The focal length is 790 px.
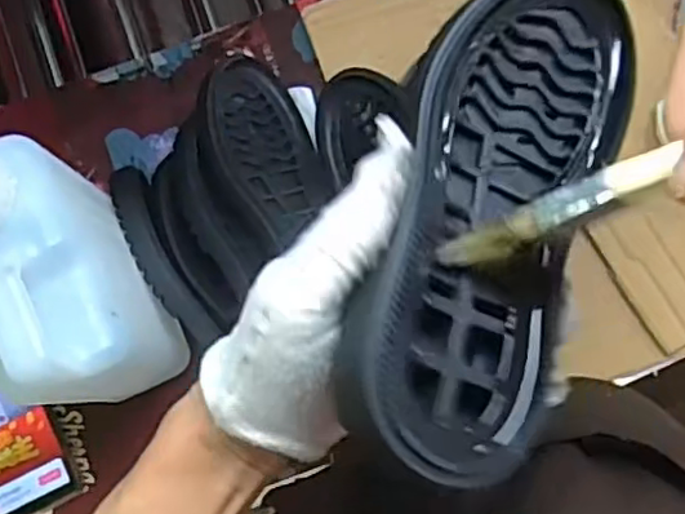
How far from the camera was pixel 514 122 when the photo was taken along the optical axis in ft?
0.955

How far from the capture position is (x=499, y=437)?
238 mm

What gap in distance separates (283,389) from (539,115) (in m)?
0.141

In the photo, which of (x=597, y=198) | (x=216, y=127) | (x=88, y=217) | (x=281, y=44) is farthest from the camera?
(x=281, y=44)

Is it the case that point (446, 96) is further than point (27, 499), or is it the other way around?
point (27, 499)

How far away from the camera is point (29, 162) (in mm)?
409

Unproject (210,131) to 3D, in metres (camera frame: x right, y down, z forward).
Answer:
(-0.082, -0.078, 0.504)

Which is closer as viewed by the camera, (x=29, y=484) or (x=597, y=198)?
(x=597, y=198)

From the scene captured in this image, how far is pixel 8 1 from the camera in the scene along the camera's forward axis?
621 mm

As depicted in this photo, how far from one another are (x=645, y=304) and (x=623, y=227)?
2.15 inches

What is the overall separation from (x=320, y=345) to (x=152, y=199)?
0.952 feet

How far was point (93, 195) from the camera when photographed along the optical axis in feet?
1.558

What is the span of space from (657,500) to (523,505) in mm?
69

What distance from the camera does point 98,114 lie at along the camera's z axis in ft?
1.952

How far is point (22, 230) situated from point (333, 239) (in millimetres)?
216

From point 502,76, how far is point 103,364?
243mm

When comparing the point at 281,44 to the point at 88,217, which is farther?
the point at 281,44

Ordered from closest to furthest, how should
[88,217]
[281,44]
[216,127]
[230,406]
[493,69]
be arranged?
[230,406] → [493,69] → [88,217] → [216,127] → [281,44]

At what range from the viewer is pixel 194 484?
0.935ft

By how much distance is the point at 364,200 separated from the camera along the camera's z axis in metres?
0.240

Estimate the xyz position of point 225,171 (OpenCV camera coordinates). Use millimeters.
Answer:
(-72, -53, 495)

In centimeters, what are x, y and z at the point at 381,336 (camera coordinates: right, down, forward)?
(1.1, 2.3, 22.5)

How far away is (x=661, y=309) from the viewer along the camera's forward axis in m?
0.529
